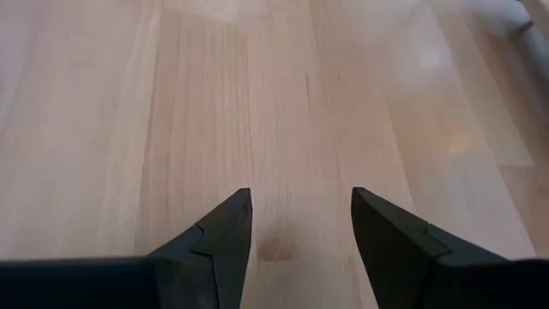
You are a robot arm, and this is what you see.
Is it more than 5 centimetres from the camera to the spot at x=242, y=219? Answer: Yep.
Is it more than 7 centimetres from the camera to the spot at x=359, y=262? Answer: Yep.
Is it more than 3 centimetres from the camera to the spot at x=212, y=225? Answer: Yep.
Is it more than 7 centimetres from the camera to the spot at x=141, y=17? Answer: Yep.
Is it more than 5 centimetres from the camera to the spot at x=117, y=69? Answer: Yep.
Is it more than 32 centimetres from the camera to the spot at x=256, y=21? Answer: Nope.
